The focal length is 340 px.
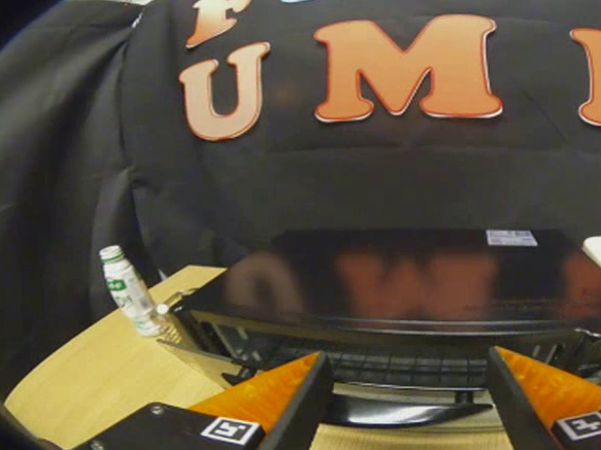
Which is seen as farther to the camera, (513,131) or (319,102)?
(319,102)

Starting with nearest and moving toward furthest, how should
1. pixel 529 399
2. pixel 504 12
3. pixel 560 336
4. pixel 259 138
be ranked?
pixel 529 399, pixel 560 336, pixel 504 12, pixel 259 138

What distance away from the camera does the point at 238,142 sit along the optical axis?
2.741ft

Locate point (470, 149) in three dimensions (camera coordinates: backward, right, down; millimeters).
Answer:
(-576, 317, -173)

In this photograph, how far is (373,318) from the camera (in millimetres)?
197

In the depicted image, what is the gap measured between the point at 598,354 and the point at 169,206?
1099 mm

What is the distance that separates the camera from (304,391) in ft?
0.361

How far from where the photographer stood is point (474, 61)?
0.518 m

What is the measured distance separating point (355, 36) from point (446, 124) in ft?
0.988

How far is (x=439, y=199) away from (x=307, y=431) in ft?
2.033

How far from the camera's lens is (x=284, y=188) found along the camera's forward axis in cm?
80.8

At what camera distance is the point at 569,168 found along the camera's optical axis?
486 mm

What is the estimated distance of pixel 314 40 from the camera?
661 millimetres

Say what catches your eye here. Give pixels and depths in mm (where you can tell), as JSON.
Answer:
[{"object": "bottle", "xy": [128, 290], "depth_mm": 521}, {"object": "oven", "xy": [409, 287]}]

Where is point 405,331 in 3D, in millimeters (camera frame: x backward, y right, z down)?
(-176, 57, 70)

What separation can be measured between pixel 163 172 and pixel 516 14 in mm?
1037

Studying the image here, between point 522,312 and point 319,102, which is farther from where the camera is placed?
point 319,102

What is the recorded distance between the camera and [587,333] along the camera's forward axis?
0.127 m
